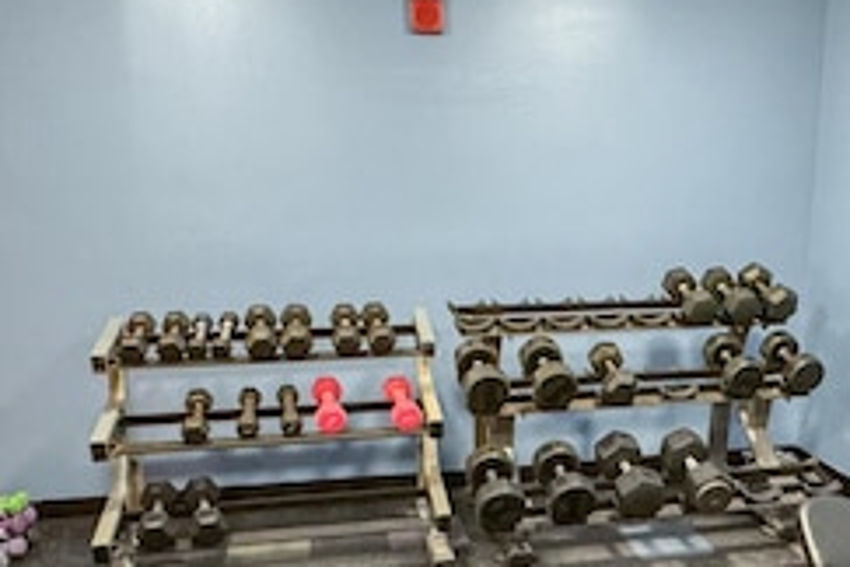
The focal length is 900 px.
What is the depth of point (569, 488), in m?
3.227
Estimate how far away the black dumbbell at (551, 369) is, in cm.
334.4
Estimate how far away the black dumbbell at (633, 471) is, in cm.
320.3
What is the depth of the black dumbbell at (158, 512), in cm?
329.1
